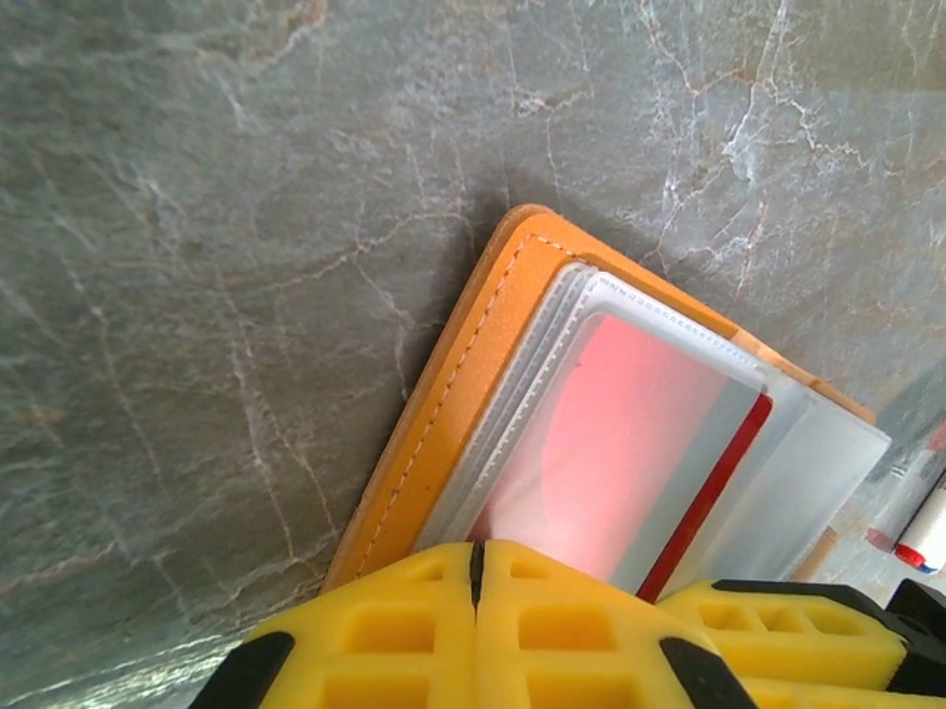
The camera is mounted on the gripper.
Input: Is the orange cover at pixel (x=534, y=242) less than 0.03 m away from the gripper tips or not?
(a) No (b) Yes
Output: a
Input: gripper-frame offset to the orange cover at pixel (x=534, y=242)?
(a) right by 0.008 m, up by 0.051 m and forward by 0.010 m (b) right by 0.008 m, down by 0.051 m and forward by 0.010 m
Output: a
